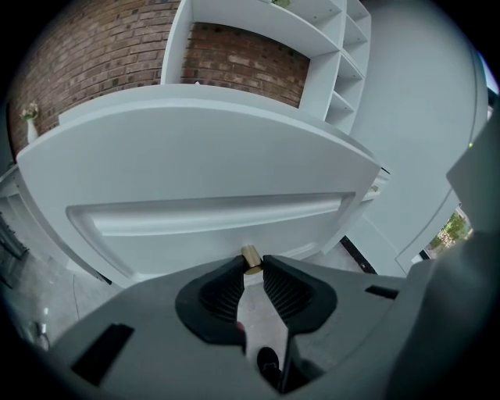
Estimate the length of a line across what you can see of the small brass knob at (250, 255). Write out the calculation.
True size ≈ 2.7 cm
Opposite edges: (249, 244), (254, 273)
Size in the image = √((254 − 249)² + (273 − 244)²) = 29 px
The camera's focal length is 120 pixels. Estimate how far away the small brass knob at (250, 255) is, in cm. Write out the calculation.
Distance from the camera = focal length × true size ÷ size in the image = 120 × 2.7 ÷ 29 = 11.2 cm
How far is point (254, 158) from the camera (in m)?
0.072
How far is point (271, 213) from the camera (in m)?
0.106
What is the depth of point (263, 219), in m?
0.105
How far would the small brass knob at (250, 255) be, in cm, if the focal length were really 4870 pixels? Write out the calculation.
Distance from the camera = focal length × true size ÷ size in the image = 4870 × 2.7 ÷ 29 = 453.4 cm
